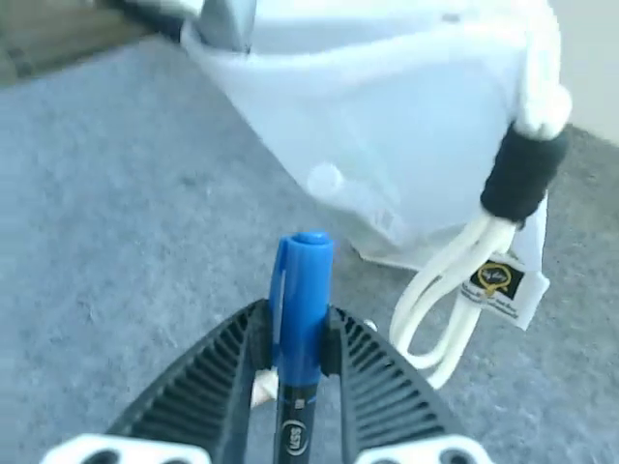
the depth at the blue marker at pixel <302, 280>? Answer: 11.6 cm.
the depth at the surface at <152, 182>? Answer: 39.5 cm.
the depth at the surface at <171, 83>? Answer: 51.0 cm.
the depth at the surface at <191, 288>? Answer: 31.5 cm.
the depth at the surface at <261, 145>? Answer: 43.0 cm.
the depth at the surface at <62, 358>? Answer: 28.1 cm.
